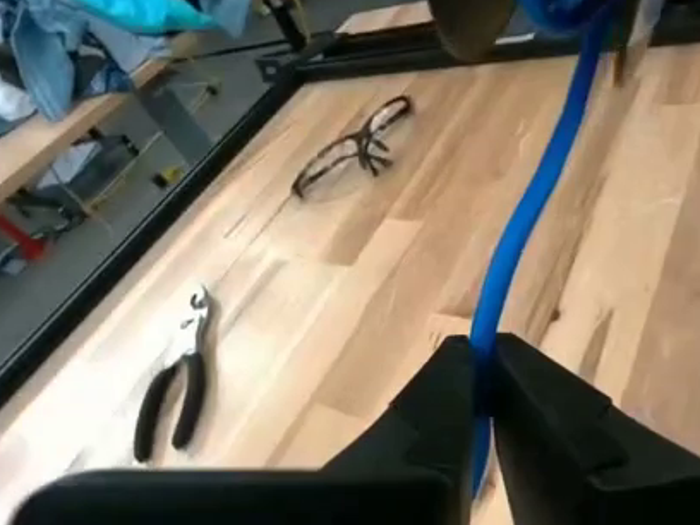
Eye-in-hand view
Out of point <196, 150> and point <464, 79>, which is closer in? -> Point <464, 79>.
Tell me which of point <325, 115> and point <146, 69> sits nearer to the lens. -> Point <325, 115>.
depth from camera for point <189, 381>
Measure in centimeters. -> 41.0 cm.
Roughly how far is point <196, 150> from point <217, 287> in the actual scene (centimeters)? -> 121.2 cm.
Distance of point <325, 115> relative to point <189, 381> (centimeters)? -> 34.3 cm.
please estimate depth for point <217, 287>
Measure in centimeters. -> 49.4 cm.
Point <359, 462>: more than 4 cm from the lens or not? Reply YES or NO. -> YES.
